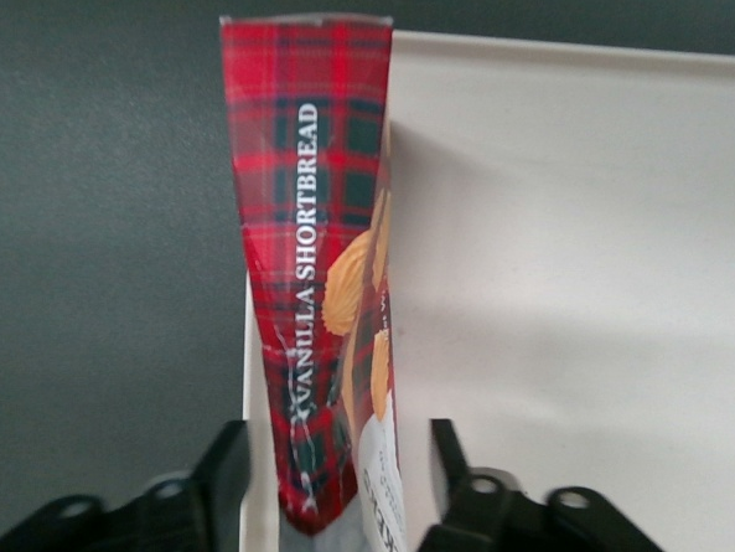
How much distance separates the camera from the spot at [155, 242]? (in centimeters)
22.0
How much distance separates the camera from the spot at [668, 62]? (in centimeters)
22.0
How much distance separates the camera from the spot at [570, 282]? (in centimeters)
22.6
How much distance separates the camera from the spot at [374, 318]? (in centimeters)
14.6
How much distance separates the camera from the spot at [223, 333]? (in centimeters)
22.4
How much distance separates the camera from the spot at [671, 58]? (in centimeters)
22.0
